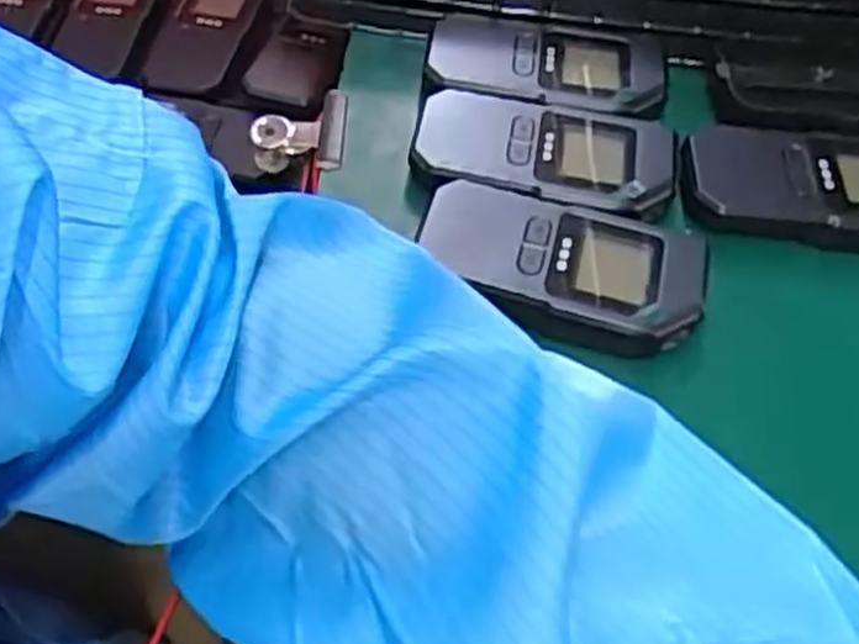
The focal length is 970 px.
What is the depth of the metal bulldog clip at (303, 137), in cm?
47.3
